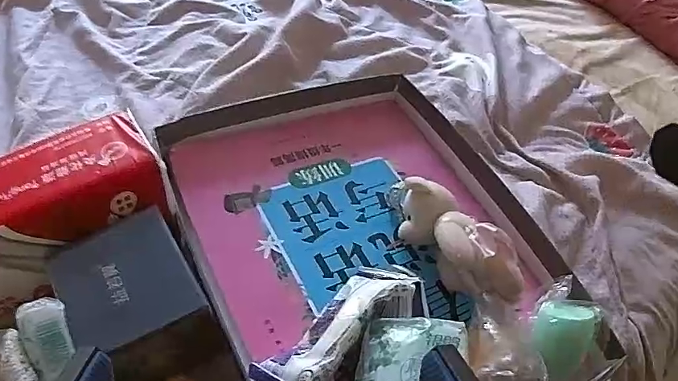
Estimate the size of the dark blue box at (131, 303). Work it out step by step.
Physical span ≈ 9.2 cm
Endpoints: (96, 234), (169, 377)
Span in pixels = √((169 - 96)² + (377 - 234)²) = 161 px
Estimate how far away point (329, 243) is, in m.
0.335
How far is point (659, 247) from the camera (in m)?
0.345
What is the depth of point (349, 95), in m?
0.412
